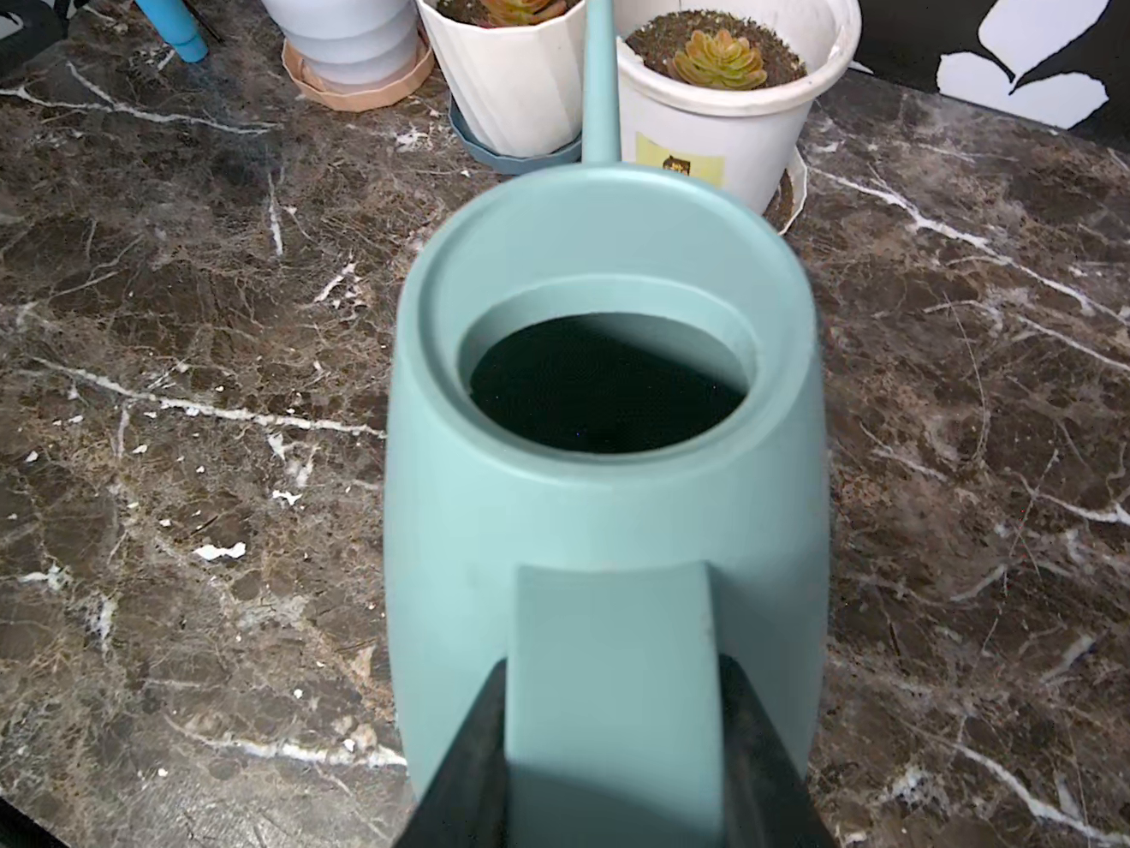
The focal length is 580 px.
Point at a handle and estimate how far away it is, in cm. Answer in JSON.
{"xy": [612, 653], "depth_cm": 7.2}
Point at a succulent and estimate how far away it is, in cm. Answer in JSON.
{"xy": [721, 61], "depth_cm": 37.7}
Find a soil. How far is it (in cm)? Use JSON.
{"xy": [657, 39], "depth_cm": 41.8}
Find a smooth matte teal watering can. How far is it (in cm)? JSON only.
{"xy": [584, 296], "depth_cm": 10.8}
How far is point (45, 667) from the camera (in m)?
0.324
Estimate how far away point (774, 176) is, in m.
0.413
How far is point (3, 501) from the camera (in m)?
0.364
